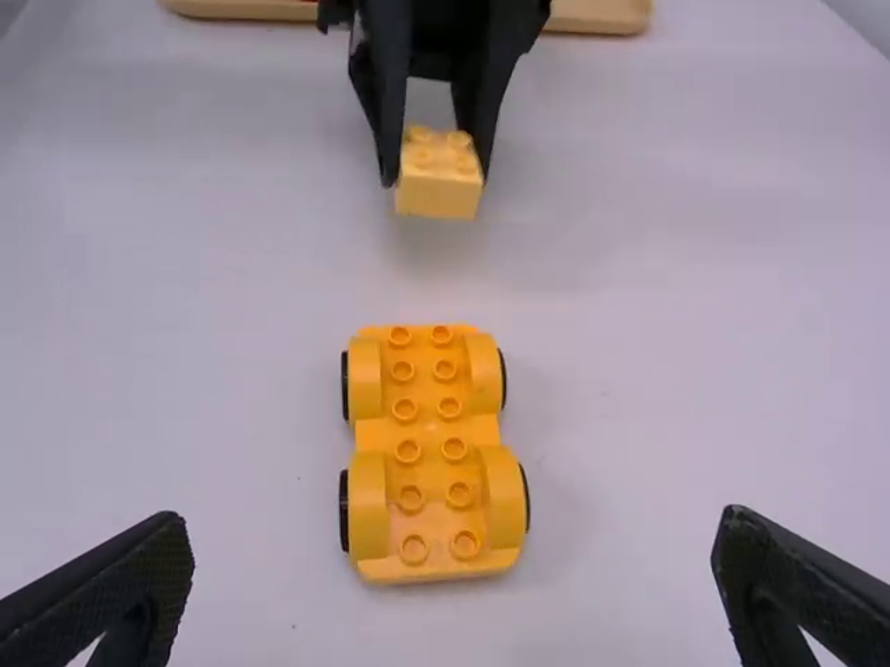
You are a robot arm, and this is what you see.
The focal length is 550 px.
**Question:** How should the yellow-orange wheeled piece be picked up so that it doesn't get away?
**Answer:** Grip both sides so it can't roll.

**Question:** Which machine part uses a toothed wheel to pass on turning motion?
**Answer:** A gear

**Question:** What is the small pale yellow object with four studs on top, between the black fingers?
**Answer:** It is a small plastic toy building brick.

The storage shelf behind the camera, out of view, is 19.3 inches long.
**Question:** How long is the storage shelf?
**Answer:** 19.3 inches

**Question:** Robot, is the held block at (441, 188) under 8.3 inches from your finger tips? Answer in JSON.
**Answer:** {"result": true}

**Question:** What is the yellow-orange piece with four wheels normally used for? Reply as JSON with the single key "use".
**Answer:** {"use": "base for building a toy vehicle"}

